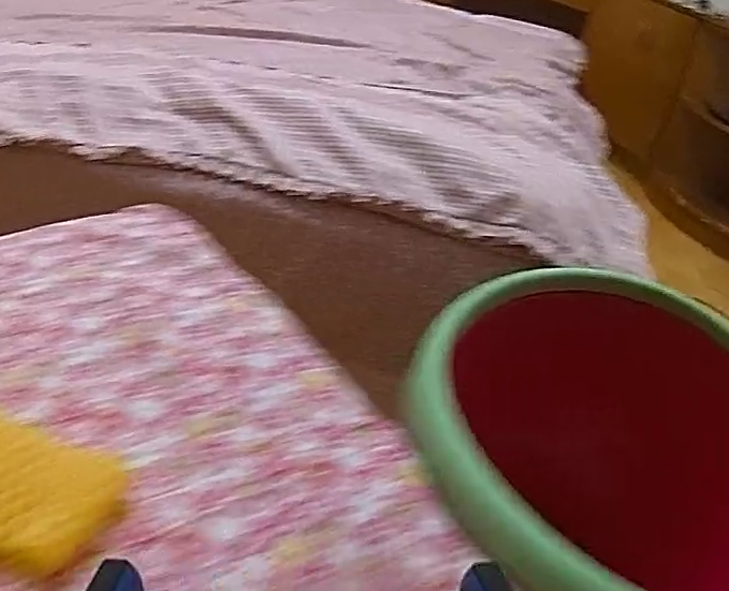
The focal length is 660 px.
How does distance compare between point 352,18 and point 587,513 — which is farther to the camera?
point 352,18

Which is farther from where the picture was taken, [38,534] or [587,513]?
[587,513]

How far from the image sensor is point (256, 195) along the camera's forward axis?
724 mm

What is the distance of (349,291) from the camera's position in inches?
28.71

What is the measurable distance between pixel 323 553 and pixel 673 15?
2786 millimetres

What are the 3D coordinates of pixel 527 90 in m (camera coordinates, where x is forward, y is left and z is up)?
(1.091, -0.284, 0.362)

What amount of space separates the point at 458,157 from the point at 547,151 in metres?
0.13

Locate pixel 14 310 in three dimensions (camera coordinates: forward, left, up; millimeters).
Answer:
(296, 173, -3)

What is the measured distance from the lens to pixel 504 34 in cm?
167.6

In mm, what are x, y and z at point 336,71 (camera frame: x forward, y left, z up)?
(990, 38, 352)

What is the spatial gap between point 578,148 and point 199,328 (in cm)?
63.7

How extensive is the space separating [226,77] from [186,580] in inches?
30.09

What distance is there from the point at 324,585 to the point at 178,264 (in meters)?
0.21

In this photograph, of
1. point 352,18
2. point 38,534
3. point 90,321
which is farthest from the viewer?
point 352,18

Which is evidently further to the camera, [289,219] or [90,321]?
[289,219]

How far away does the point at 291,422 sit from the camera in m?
0.27

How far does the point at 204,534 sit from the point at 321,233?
525 mm

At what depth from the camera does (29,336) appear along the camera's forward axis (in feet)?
0.93

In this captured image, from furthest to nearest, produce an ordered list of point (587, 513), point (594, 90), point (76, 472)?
1. point (594, 90)
2. point (587, 513)
3. point (76, 472)

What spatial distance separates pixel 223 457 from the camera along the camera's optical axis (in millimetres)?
245

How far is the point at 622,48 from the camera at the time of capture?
2.53 m

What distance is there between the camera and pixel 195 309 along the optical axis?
1.048 feet

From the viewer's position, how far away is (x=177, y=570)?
19.9cm
